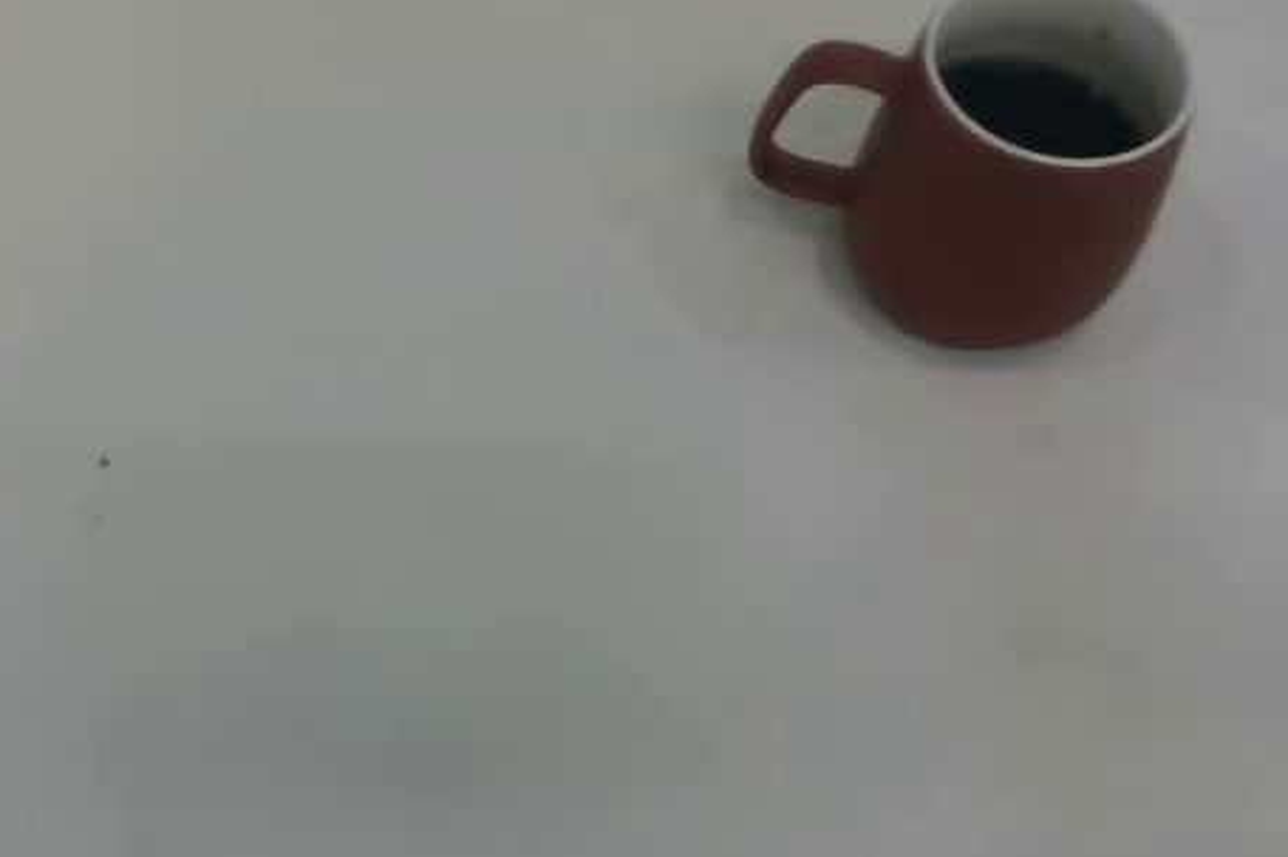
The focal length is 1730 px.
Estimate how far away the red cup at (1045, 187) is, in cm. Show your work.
Actual size ≈ 9.4 cm
Opposite edges: (912, 47), (1125, 270)
Apparent size = √((1125 − 912)² + (270 − 47)²) = 308 px
Distance = focal length × actual size / apparent size = 1730 × 9.4 / 308 = 52.8 cm
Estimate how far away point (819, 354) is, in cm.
55.0
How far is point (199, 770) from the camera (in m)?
0.49
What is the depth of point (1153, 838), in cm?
48.3
